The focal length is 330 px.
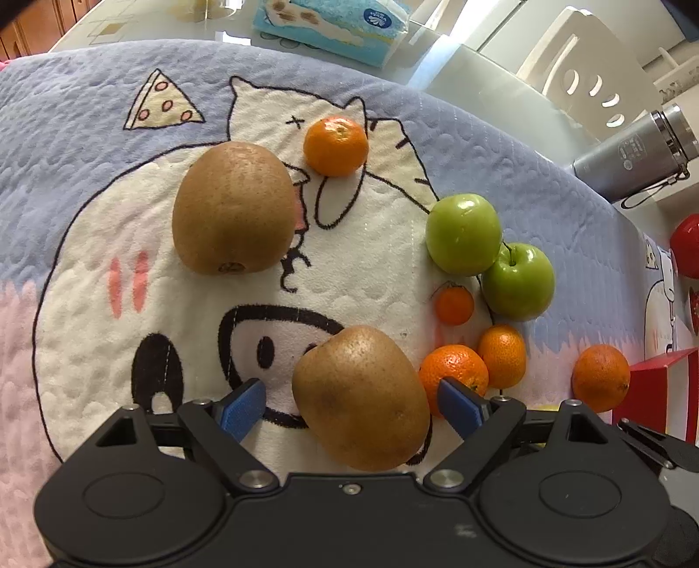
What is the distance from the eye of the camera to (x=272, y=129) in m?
0.173

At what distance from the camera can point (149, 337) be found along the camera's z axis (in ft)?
0.439

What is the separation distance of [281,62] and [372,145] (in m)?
0.093

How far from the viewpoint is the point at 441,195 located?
0.206m

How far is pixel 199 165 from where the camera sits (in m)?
0.123

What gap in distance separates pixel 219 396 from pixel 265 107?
171 mm

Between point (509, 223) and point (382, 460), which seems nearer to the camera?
point (382, 460)

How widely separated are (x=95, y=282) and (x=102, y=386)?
5.3 cm

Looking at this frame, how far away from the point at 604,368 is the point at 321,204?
0.239 meters

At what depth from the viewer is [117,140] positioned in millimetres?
140

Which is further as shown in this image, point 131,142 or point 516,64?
point 516,64

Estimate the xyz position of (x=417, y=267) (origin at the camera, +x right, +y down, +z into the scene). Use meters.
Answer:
(0.039, -0.023, 0.189)

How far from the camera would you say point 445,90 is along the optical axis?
0.273 m

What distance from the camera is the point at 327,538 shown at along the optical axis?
0.148 ft

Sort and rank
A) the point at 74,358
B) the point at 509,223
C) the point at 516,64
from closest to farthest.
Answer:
the point at 74,358 → the point at 509,223 → the point at 516,64

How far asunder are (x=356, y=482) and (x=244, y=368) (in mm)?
102

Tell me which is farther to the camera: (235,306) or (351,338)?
(235,306)

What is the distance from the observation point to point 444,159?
8.31 inches

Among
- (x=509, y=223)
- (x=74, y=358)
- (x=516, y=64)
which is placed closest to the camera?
(x=74, y=358)

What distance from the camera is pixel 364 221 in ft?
0.599

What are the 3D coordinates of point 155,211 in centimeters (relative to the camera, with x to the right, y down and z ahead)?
(-10.3, -5.0, 14.4)

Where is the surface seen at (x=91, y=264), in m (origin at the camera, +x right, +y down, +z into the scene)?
(-0.134, -0.021, 0.128)

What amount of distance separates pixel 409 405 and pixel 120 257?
15.5cm
